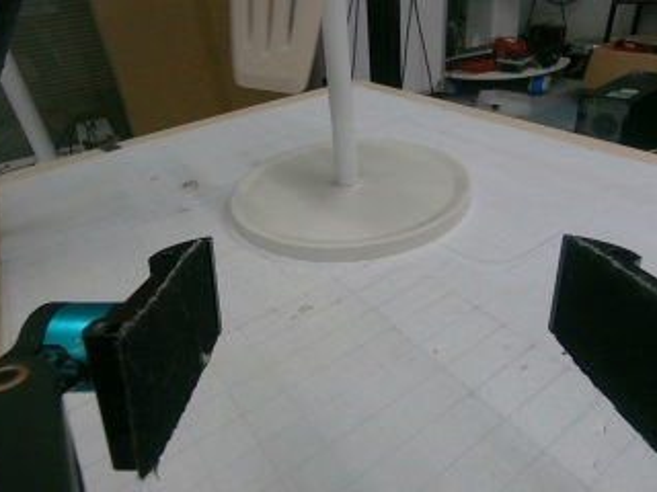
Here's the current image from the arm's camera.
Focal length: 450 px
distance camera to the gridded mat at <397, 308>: 0.268 m
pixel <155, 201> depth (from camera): 0.427 m
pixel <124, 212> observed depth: 0.417 m
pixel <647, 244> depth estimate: 0.293 m
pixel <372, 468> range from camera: 0.187 m
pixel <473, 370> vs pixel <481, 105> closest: pixel <473, 370>
